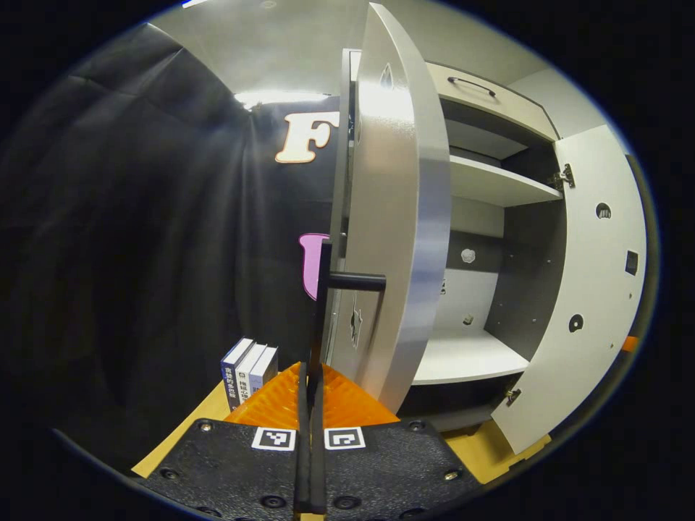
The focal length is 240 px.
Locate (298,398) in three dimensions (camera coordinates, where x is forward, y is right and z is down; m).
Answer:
(0.081, -0.018, 0.067)

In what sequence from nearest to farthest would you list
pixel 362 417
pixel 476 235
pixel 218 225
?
pixel 362 417 < pixel 476 235 < pixel 218 225

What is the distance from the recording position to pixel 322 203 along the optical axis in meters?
0.298

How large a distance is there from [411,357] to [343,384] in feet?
0.128

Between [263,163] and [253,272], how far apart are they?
0.183 metres

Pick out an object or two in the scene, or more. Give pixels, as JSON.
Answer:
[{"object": "wooden bench", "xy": [187, 427]}, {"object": "shoe cabinet", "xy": [499, 184]}]

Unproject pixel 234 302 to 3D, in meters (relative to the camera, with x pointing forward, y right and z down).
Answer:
(0.297, -0.159, 0.068)

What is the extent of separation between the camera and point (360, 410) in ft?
0.235

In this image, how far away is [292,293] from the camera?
30.5 centimetres

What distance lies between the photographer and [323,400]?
7.9cm

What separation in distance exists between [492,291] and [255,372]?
8.96 inches

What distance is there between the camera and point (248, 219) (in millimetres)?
296

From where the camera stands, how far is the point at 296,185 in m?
0.297

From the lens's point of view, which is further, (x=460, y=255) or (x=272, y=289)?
(x=272, y=289)

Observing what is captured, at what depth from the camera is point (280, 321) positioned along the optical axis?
1.002 feet

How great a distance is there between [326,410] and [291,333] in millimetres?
252

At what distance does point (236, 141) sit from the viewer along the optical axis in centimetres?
28.0

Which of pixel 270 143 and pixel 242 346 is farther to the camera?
pixel 270 143
